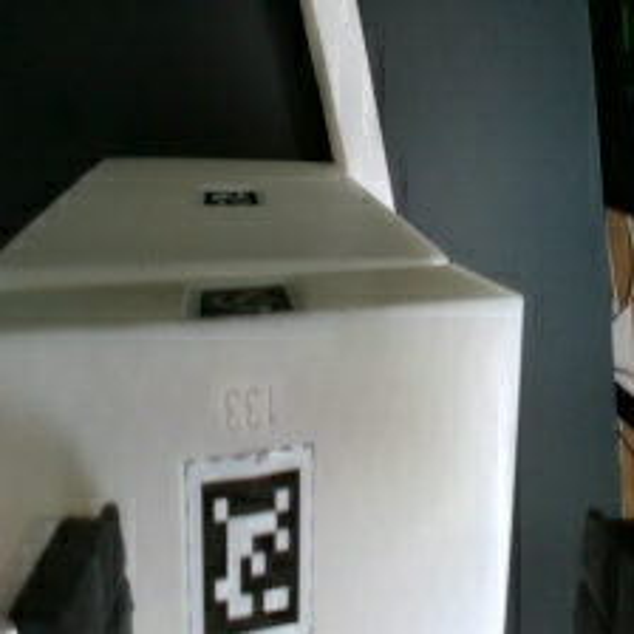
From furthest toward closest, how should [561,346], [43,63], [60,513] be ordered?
[561,346], [43,63], [60,513]

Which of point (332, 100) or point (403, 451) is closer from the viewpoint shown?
point (403, 451)

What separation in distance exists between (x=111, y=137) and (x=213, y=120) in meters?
0.05

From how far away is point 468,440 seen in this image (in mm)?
100

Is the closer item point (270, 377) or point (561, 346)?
point (270, 377)

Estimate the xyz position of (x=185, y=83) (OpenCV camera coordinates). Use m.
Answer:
(-0.070, -0.066, 0.232)

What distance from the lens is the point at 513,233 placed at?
0.29m

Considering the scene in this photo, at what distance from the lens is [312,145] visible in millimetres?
252

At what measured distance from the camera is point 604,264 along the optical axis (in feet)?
1.02

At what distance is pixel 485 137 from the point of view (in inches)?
10.82

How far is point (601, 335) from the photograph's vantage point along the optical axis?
0.32 meters

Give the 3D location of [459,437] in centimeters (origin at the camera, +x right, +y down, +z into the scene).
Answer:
(3.1, 1.6, 9.9)

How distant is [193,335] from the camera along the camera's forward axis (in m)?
0.09

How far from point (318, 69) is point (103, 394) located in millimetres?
172

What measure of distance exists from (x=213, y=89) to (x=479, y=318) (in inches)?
7.04

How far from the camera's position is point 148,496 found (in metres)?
0.09

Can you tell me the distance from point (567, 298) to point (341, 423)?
27.1 centimetres
